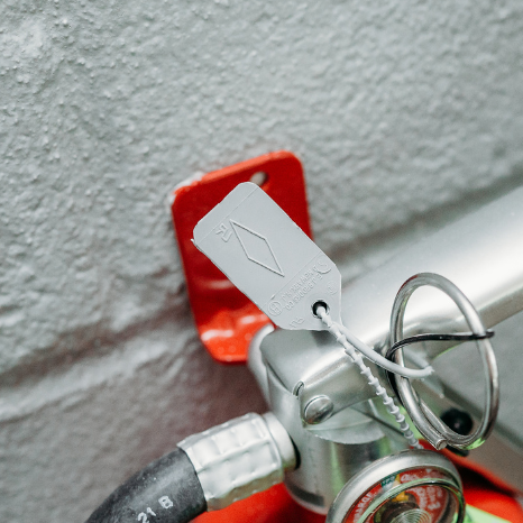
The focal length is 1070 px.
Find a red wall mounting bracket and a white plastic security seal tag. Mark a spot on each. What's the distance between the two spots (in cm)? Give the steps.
Red wall mounting bracket: at (204, 277), depth ≈ 29.4 cm
White plastic security seal tag: at (271, 258), depth ≈ 24.9 cm
Gap in the image plane ≈ 2.4 cm
Depth gap = 29.4 - 24.9 = 4.5 cm
Straight-line distance = sqrt(gap in the image plane^2 + depth gap^2) = sqrt(2.4^2 + 4.5^2) = 5.1 cm
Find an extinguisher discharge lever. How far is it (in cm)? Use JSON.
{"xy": [480, 268], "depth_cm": 26.5}
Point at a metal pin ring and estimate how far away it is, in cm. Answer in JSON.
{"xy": [410, 393], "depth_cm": 24.0}
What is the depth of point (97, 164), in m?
0.268
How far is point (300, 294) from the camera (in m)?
0.250
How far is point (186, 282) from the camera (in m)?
0.295
